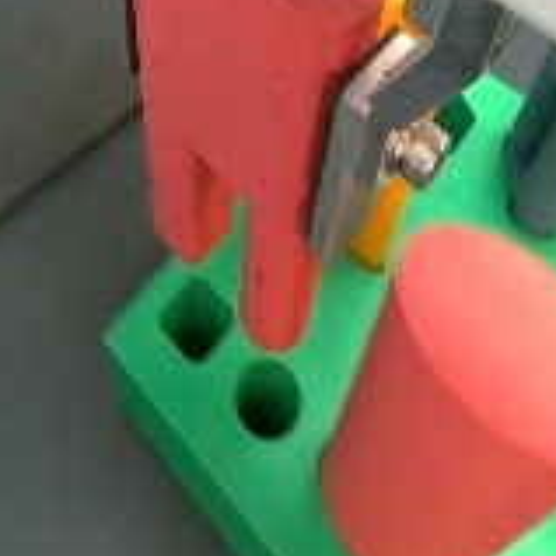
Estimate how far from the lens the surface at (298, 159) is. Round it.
Somewhere near 13 cm.
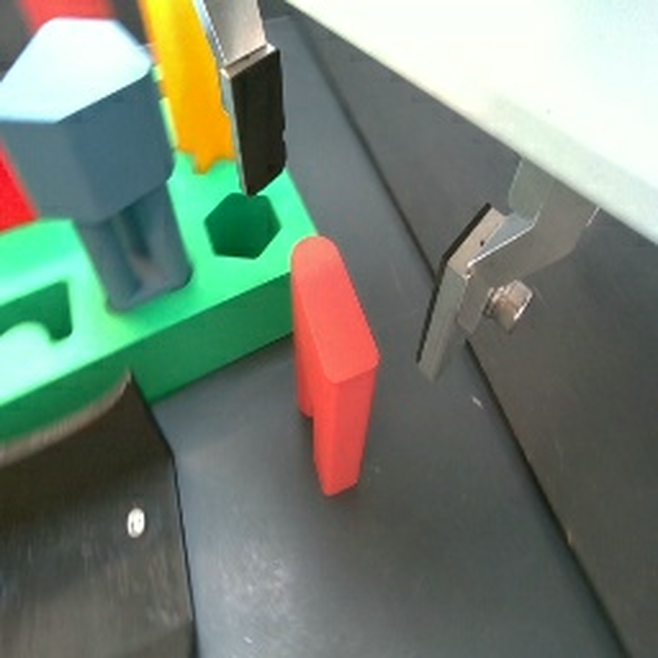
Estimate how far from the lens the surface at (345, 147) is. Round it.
Somewhere near 40 cm.
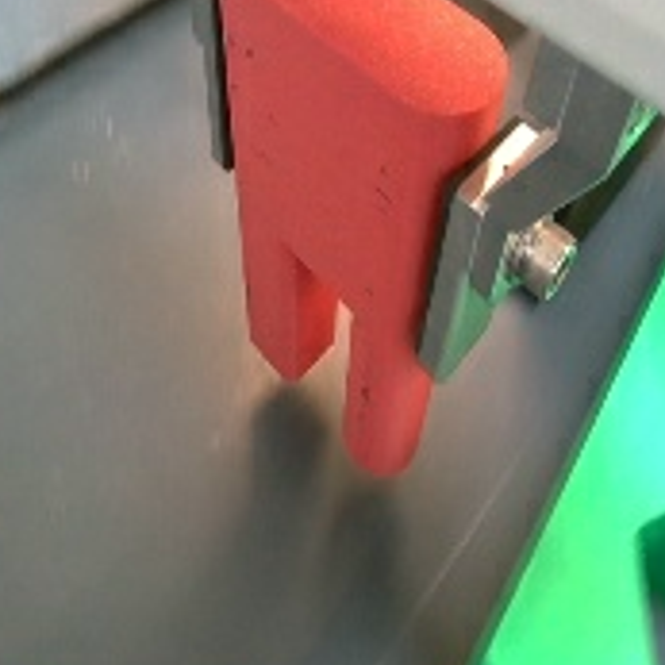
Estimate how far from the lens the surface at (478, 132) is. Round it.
Somewhere near 11 cm.
